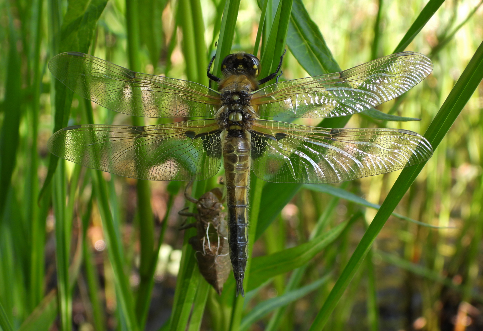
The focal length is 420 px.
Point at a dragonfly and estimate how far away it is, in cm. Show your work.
Position in the image: (241, 127)
Endpoints: (56, 133), (430, 144)
Span in pixels = √((430 − 56)² + (144 − 133)²) = 374 px
Actual span ≈ 6.9 cm
Distance from the camera = focal length × actual span / span in pixels = 420 × 6.9 / 374 = 7.7 cm
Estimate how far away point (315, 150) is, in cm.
7.9
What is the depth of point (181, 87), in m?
0.078
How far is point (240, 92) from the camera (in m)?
0.080
